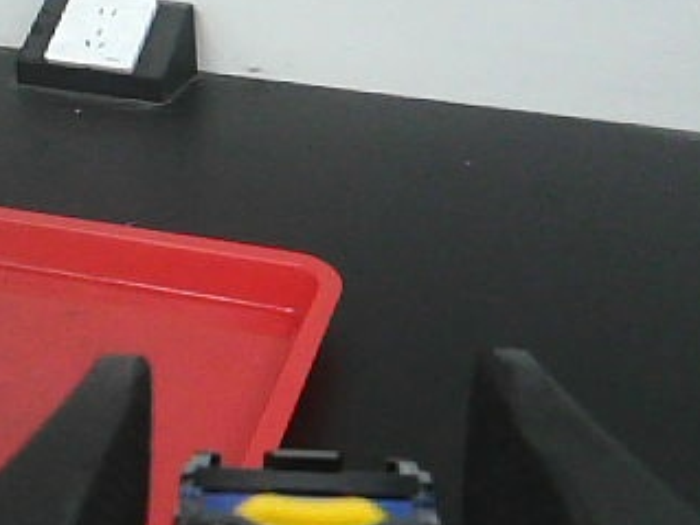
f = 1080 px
Q: whether the surface at (176, 284) is farther from the viewer than the surface at (115, 367)
1. Yes
2. No
A: 1
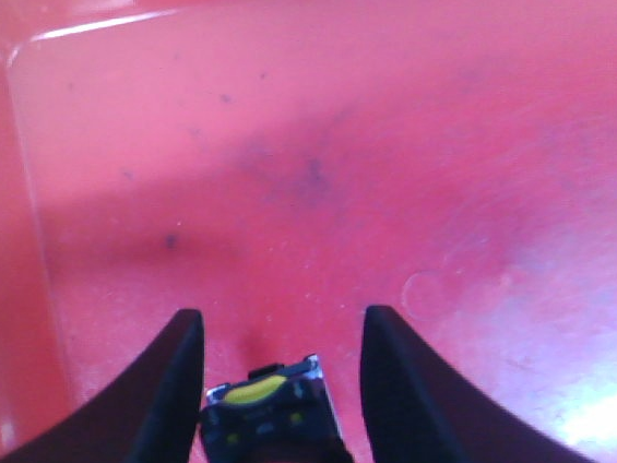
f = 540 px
Q: whether the surface at (205, 286) is farther from the viewer than the surface at (132, 388)
1. Yes
2. No
A: 1
